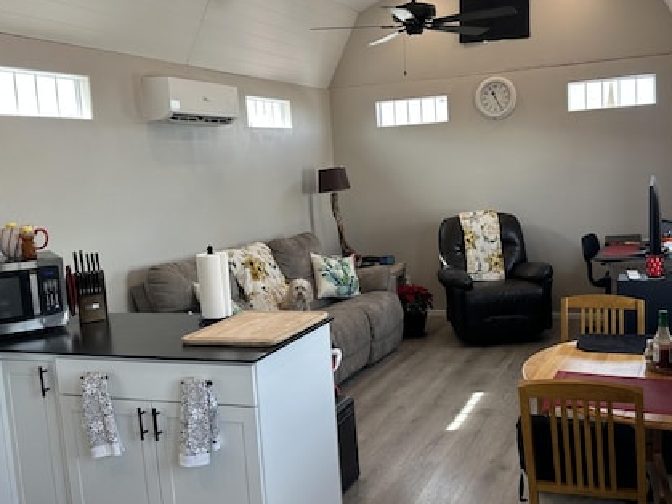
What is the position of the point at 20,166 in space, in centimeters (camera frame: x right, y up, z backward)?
(-176, 48, -399)

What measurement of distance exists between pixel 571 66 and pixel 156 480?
5.09m

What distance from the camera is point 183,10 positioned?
475 cm

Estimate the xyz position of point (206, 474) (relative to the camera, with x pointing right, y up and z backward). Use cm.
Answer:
(-50, -86, -274)

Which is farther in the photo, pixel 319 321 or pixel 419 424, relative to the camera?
pixel 419 424

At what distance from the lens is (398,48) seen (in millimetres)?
6771

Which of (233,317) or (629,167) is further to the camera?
(629,167)

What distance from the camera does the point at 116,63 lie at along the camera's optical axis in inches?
181

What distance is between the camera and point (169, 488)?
2.82m

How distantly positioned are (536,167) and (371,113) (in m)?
1.79

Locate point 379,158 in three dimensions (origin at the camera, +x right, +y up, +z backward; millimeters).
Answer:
(451, 968, -7065)

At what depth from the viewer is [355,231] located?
23.9ft

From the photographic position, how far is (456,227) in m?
6.41

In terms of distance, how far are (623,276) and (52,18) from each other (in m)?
3.67

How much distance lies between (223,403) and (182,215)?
107 inches

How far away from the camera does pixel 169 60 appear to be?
503cm

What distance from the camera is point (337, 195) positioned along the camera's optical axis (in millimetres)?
7238

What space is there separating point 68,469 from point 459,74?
4981 millimetres

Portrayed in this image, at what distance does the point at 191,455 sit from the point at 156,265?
245cm

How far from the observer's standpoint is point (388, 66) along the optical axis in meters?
6.86

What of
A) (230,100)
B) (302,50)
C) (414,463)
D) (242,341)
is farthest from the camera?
(302,50)

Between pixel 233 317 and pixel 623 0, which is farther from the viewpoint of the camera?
pixel 623 0

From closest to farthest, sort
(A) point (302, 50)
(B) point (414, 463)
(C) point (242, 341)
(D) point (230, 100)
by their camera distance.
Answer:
(C) point (242, 341)
(B) point (414, 463)
(D) point (230, 100)
(A) point (302, 50)
